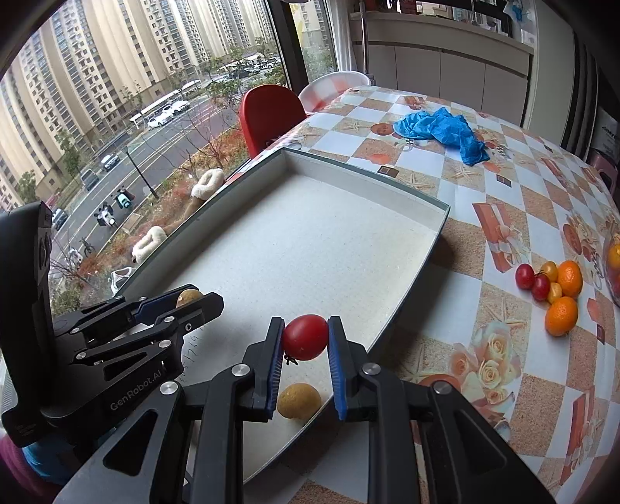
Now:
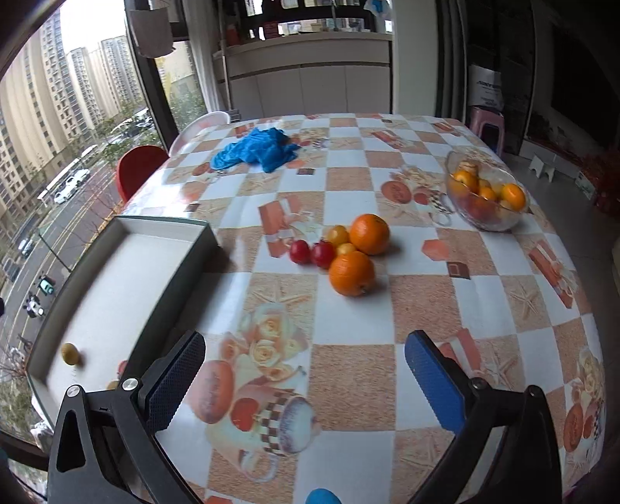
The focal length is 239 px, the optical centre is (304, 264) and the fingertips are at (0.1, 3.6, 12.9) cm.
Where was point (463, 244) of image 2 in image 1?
[605, 310]
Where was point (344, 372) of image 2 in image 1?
[536, 403]
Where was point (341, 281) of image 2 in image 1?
[559, 322]
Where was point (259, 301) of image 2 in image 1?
[489, 316]
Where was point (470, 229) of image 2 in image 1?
[609, 298]
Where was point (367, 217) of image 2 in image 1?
[573, 265]
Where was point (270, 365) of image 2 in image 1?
[492, 387]
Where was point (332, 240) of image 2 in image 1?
[547, 274]
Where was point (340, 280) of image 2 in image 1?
[559, 321]
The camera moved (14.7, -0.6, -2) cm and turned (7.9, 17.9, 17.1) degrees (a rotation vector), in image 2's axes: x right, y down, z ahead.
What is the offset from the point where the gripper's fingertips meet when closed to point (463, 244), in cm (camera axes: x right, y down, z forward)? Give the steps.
In image 1: (605, 310)
Lens distortion: too large to triangulate
Depth by eye ~ 21.7 cm
Right of the camera ~ 17.3 cm
Down from the camera ~ -2.3 cm
From the fingertips = (right, down, depth) - fingertips = (17.3, -2.3, 21.7) - (0.1, 3.6, 12.9) = (17.2, -5.9, 8.8) cm
Would the fingertips close on that exact spot? no
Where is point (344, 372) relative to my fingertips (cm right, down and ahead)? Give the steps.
In image 1: (536, 403)
Lens distortion: too large to triangulate
Depth by eye ~ 15.7 cm
Right of the camera ~ 2.9 cm
Down from the camera ~ 7.7 cm
From the fingertips = (right, down, depth) - fingertips = (2.9, 7.7, 15.7) - (0.1, 3.6, 12.9) = (2.8, 4.1, 2.8) cm
Would the fingertips close on that exact spot? no
